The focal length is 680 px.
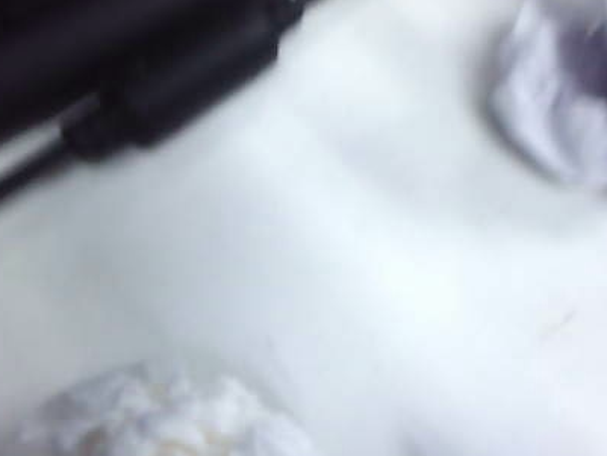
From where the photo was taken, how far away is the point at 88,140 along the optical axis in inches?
4.94

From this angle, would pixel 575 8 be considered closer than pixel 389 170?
No

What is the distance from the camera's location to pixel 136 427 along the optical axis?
9.5 cm

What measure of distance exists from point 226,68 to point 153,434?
0.234 feet

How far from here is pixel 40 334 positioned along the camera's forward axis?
120mm

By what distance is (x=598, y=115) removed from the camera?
4.87 inches

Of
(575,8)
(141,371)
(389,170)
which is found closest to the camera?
(141,371)

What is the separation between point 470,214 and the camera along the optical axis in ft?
0.46

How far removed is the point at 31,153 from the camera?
0.408 feet

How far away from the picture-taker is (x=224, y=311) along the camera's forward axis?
12.7 centimetres

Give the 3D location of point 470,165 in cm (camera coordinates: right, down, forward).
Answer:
(3.5, -1.3, 14.6)

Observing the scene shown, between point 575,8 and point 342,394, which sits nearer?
point 342,394

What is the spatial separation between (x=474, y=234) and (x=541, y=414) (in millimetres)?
36

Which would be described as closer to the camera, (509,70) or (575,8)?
(509,70)

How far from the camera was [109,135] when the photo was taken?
0.13 metres

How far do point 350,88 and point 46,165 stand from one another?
6.5cm

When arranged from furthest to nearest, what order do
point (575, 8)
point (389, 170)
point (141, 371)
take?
point (575, 8) → point (389, 170) → point (141, 371)

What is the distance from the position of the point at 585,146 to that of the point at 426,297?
0.133 feet

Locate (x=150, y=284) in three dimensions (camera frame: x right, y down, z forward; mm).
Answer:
(-28, 10, 127)

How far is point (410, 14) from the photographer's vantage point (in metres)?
0.16

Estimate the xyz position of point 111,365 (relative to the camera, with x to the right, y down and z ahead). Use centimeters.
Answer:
(-3.4, 2.4, 12.0)

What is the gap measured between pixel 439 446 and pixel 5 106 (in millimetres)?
98

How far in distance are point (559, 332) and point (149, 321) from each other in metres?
0.08
